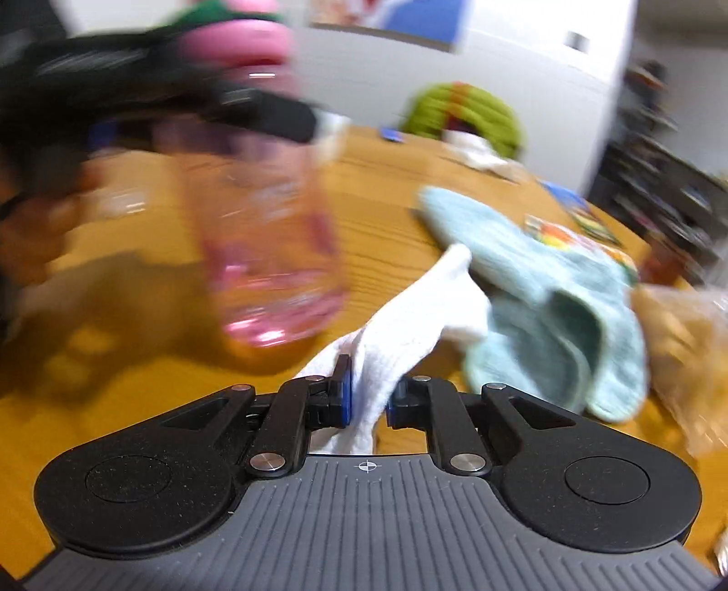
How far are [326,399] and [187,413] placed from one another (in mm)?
39

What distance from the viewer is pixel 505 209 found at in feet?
1.475

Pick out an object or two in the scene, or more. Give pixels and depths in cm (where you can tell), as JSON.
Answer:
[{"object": "light-blue towel", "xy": [523, 272]}, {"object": "worktop", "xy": [386, 182], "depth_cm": 44.6}, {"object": "white cloth", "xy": [409, 318], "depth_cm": 14.1}]

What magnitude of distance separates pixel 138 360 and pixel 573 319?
0.872ft

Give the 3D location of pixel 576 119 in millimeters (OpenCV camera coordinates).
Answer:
(1068, -887, 1375)

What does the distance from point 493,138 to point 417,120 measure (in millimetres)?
351

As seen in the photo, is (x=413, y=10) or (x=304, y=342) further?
(x=413, y=10)

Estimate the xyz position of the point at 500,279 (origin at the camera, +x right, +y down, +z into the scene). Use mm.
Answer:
(94, -7, 236)

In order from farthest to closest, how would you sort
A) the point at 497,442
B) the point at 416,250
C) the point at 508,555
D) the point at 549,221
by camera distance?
the point at 549,221
the point at 416,250
the point at 497,442
the point at 508,555

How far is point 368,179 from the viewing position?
0.443m

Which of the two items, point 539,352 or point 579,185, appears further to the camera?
point 579,185

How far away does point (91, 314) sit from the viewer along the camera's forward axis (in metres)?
0.176

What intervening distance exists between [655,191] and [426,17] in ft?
9.551

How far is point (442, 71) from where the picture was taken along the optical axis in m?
1.371

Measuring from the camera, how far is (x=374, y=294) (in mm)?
248

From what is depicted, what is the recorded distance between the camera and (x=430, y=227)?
0.341m

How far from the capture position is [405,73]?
1.405 meters

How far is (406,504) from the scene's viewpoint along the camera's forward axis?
4.6 centimetres
